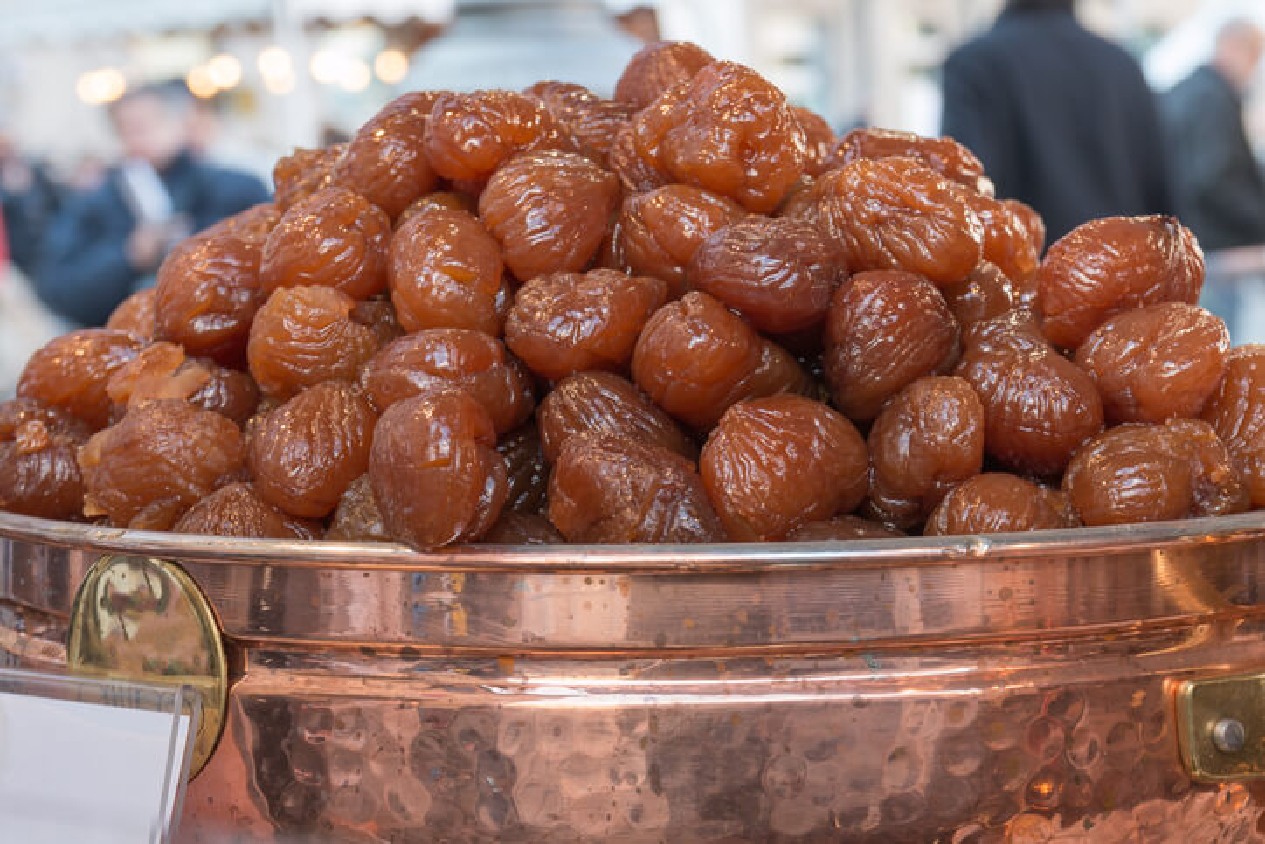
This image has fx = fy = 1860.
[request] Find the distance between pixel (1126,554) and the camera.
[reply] About 35.2 cm.
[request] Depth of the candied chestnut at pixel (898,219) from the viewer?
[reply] About 38.2 cm.
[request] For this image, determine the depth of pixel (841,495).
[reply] About 37.3 cm.
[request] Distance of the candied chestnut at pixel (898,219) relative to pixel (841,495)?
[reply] About 5.8 cm.
